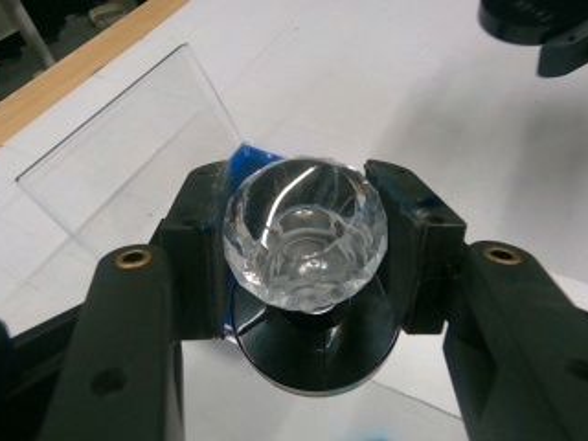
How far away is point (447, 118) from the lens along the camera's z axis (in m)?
0.339

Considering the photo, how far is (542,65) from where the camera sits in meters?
0.204

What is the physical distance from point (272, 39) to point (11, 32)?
5.359 feet

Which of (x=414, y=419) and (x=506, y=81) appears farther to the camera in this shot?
(x=506, y=81)

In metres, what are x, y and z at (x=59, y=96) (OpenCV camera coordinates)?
(-0.254, -0.134, 0.420)

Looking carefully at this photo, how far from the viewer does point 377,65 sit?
395 millimetres

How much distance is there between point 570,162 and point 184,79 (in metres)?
0.284

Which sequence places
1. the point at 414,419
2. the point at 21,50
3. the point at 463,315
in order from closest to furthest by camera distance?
the point at 463,315
the point at 414,419
the point at 21,50

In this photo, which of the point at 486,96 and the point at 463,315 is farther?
the point at 486,96

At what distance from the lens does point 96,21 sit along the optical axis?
2.030 m

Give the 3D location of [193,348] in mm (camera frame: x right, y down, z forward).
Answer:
(-58, 73, 227)

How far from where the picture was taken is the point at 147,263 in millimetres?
75

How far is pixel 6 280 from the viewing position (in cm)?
26.1

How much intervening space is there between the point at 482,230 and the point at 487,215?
14 mm

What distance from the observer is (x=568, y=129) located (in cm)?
32.4

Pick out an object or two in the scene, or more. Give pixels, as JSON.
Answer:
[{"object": "stamp", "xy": [305, 236]}]

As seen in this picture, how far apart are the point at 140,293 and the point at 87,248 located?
239 millimetres

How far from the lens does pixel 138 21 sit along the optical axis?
516 millimetres
